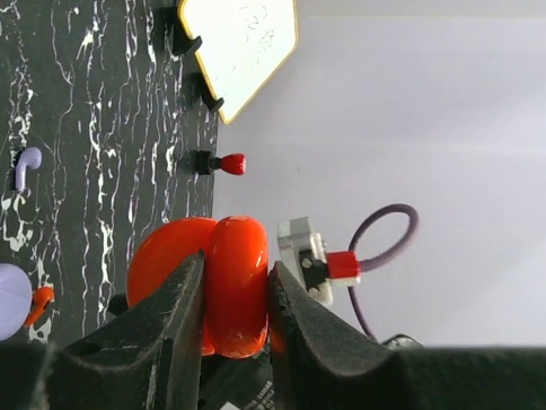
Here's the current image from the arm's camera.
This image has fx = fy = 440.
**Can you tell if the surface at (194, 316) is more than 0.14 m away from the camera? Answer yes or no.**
No

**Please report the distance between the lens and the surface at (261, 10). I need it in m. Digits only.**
0.662

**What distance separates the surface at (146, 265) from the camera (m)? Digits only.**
0.150

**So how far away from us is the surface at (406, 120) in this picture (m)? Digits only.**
0.831

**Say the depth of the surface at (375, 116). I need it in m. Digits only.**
0.839

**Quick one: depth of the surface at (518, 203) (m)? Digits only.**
0.793

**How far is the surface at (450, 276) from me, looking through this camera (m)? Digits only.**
0.798

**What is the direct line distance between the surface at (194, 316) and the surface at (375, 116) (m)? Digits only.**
0.782

